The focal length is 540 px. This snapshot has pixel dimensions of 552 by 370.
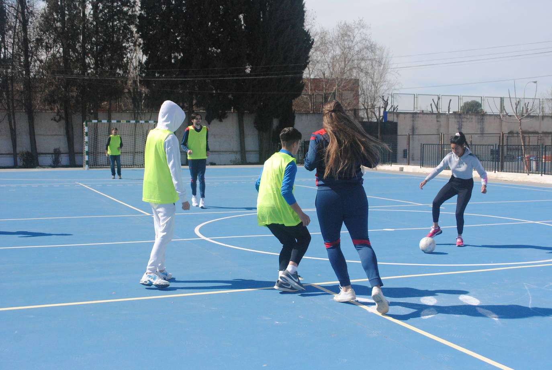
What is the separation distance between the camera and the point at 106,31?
3381 cm

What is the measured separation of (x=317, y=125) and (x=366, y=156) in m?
35.9

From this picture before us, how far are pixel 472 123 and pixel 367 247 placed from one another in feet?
144

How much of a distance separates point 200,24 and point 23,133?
42.7 feet

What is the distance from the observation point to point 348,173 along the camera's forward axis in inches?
189

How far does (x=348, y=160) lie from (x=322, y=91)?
1762 inches

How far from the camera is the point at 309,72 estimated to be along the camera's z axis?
47.8 meters

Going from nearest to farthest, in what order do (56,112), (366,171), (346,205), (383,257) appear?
1. (346,205)
2. (383,257)
3. (366,171)
4. (56,112)

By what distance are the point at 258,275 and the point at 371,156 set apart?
7.26 ft

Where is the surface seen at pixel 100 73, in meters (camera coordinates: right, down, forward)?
(-10.88, -6.93, 33.53)

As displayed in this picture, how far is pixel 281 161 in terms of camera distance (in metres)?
5.40

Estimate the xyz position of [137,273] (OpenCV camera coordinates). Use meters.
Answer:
(-1.63, 1.04, 6.37)

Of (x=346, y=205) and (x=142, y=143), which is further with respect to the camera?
(x=142, y=143)

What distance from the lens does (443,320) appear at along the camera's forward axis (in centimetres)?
470

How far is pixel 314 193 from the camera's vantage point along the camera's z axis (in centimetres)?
1639

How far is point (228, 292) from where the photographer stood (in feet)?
18.2

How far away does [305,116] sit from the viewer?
133 feet

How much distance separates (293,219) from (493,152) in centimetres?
2688

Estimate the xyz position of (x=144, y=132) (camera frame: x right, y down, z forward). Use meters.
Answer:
(-8.37, -3.36, 34.47)

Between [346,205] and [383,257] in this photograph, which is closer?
[346,205]

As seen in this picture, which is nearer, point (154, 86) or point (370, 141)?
point (370, 141)

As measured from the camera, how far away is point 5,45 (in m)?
32.2

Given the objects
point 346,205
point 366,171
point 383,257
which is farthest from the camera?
point 366,171
